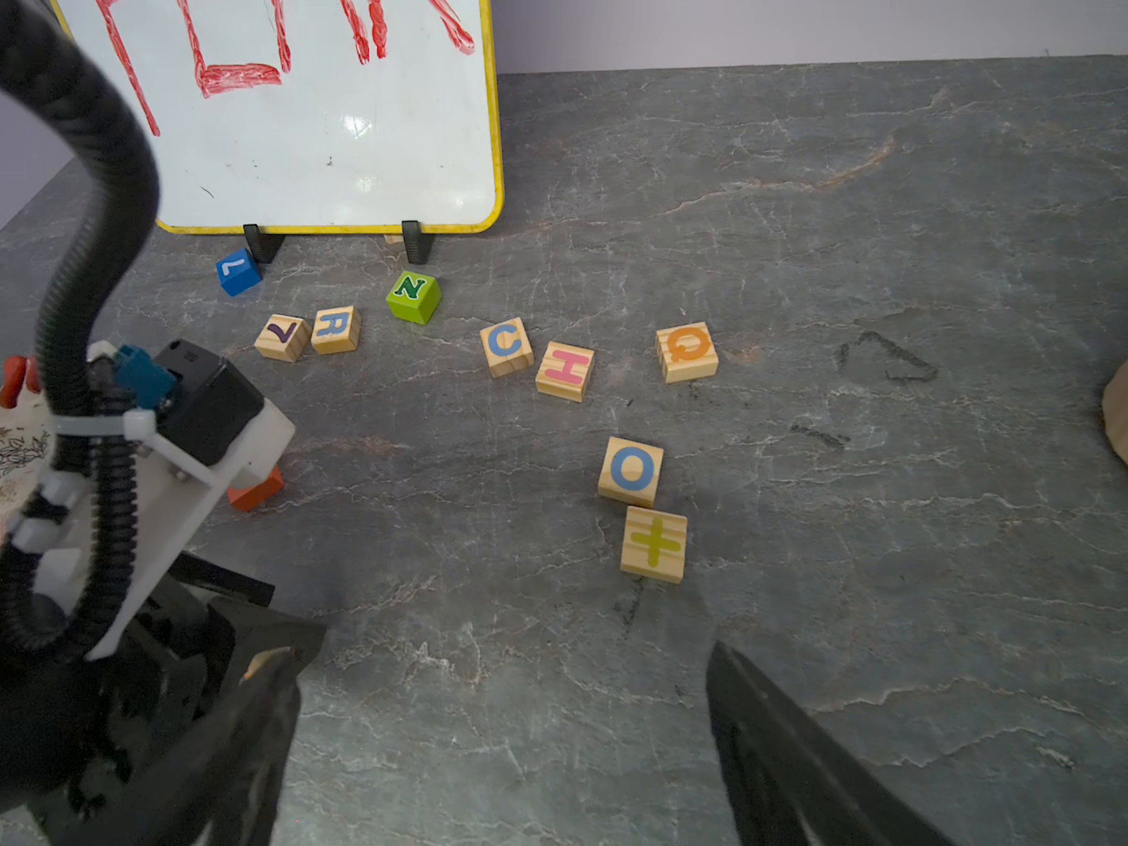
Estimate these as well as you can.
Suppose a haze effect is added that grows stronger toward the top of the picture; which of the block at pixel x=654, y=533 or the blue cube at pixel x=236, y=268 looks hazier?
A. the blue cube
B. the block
A
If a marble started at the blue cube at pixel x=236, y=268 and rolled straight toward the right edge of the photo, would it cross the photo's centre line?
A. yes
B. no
A
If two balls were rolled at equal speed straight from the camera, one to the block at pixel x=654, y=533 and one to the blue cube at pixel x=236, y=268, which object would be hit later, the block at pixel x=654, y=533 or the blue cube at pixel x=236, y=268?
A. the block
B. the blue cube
B
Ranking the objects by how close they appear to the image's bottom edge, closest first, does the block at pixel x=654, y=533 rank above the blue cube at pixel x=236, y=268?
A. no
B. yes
B
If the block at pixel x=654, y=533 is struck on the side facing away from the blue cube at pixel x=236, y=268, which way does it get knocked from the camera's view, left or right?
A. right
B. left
B
